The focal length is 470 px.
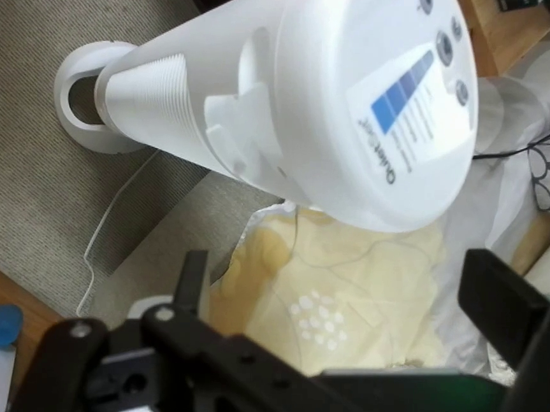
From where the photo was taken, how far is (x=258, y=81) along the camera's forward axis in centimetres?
21.1

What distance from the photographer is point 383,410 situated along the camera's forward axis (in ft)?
0.282

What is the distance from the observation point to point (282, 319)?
0.599 meters

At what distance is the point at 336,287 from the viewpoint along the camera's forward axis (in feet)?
1.977

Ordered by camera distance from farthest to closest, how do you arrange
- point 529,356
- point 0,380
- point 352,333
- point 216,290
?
1. point 0,380
2. point 216,290
3. point 352,333
4. point 529,356

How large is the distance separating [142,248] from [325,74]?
827mm

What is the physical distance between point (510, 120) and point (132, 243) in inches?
33.32

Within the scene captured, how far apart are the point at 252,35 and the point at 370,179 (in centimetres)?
8.8

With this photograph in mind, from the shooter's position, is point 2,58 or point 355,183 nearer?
point 355,183

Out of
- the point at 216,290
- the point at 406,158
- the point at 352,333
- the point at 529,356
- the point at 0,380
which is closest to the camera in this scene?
the point at 529,356

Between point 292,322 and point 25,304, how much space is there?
29.57 inches

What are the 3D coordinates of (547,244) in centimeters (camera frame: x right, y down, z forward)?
(39.9, 5.8, 71.4)

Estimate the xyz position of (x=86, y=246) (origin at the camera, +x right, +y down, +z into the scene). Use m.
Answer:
(-0.449, 0.096, 1.086)

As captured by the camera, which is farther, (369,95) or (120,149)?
(120,149)

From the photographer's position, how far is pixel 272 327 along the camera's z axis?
0.601 meters

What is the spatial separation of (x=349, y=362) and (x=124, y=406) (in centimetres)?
52.0

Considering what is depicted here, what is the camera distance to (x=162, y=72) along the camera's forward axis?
35.2 cm

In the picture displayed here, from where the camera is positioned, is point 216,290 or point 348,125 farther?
point 216,290

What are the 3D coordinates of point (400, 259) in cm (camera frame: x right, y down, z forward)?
(16.2, 7.0, 62.0)

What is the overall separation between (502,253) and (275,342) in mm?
357

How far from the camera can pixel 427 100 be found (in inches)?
8.12

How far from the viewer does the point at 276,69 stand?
178 millimetres

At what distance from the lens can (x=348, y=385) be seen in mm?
92
